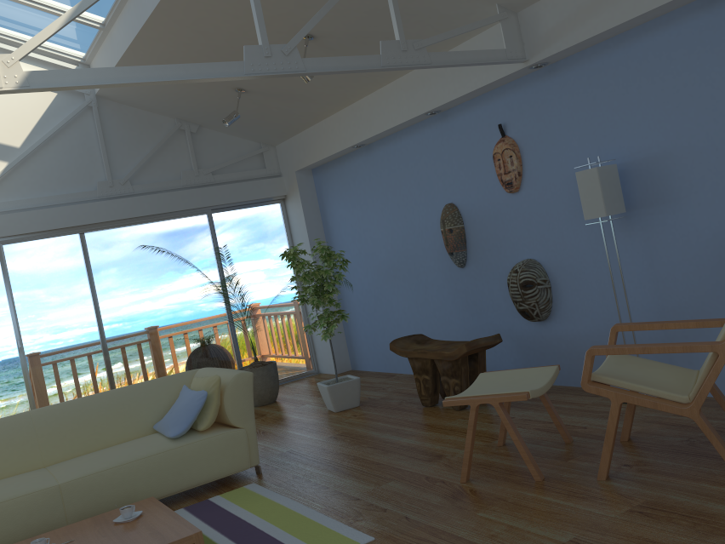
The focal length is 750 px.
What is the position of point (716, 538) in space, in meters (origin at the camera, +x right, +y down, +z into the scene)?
(1.24, 0.94, 2.67)

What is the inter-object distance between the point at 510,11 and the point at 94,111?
4.36 m

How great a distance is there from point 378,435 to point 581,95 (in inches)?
102

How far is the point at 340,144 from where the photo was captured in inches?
279

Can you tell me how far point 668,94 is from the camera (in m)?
4.27

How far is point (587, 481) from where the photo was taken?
3.47m

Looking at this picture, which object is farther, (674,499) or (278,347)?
(278,347)

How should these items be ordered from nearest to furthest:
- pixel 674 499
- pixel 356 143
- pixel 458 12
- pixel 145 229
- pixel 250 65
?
pixel 674 499 < pixel 250 65 < pixel 458 12 < pixel 356 143 < pixel 145 229

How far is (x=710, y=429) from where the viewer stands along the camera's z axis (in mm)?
3191

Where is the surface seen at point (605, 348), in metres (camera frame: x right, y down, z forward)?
(1.08, 0.34, 3.36)

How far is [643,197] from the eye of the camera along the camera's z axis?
179 inches

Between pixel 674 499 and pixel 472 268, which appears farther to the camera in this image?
pixel 472 268

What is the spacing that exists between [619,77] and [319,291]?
2.78 metres

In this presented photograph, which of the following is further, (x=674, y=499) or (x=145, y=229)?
(x=145, y=229)

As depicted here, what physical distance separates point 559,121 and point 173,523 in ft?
11.2

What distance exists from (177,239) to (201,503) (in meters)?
3.89

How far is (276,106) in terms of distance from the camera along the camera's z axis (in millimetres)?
7076

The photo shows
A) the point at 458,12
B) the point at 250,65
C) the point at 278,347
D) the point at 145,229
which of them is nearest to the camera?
the point at 250,65

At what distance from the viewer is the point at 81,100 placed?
7.34 metres

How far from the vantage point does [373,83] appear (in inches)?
247

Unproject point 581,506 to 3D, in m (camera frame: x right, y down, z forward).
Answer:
(0.92, 0.99, 3.20)

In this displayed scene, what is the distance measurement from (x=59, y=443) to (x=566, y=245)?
3.53 meters

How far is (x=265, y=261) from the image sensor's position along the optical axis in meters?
8.20
